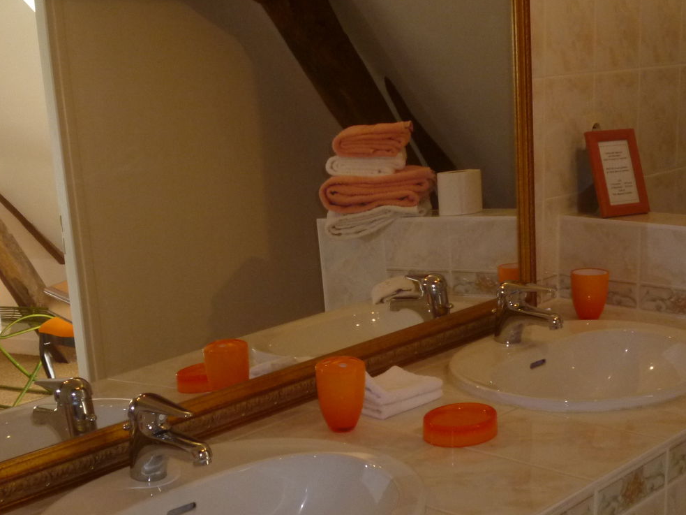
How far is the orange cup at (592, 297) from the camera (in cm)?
235.6
